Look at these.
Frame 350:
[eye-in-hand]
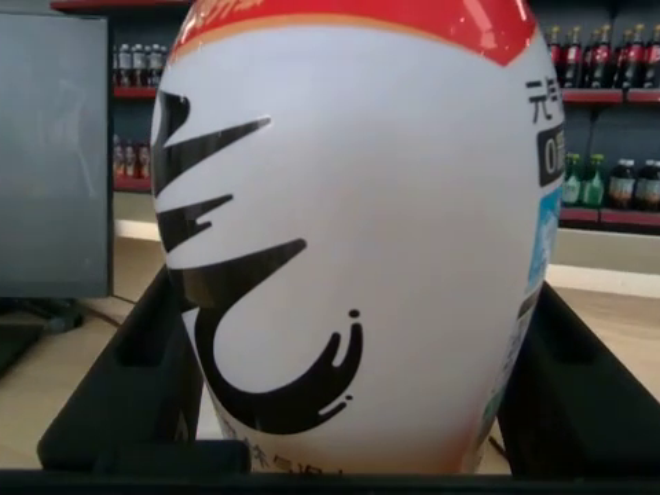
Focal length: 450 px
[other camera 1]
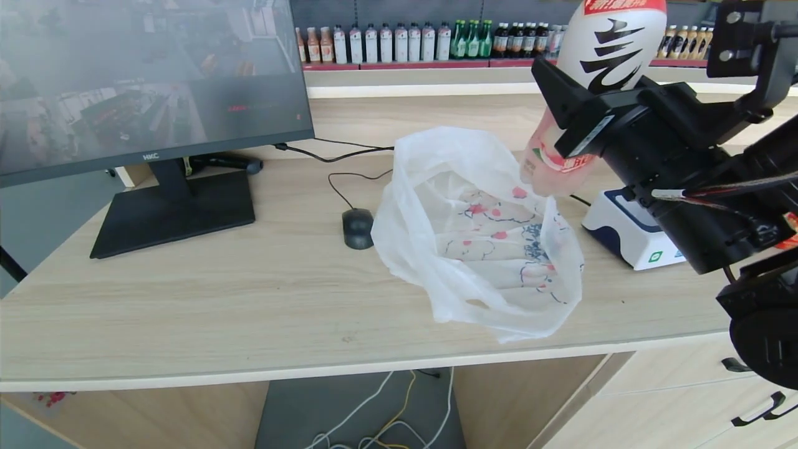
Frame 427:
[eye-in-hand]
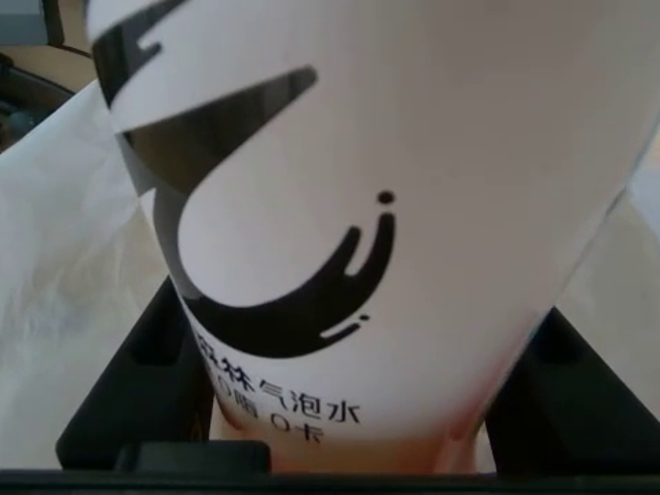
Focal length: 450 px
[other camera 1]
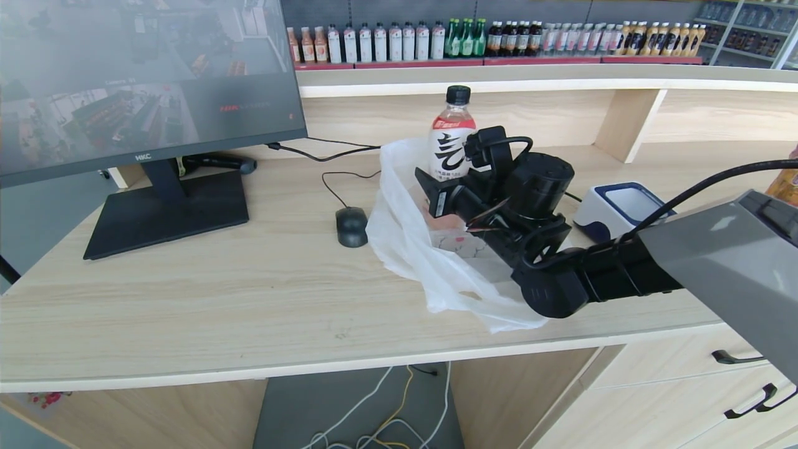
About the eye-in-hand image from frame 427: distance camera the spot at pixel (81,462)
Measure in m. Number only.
0.06

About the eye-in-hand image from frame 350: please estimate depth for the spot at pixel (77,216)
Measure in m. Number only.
0.41

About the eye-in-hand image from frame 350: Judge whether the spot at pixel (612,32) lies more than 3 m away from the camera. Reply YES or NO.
NO

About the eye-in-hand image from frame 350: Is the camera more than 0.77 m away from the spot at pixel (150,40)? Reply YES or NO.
YES

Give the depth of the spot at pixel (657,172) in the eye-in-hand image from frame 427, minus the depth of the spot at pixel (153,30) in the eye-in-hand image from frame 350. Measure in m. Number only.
-1.36

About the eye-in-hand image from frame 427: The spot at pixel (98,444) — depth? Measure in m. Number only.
0.06

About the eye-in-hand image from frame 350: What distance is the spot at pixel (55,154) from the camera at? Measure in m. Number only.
0.41

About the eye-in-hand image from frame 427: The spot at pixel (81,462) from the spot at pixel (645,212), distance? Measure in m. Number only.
0.28

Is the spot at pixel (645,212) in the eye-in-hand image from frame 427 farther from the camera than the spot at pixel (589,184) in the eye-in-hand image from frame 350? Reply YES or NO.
NO

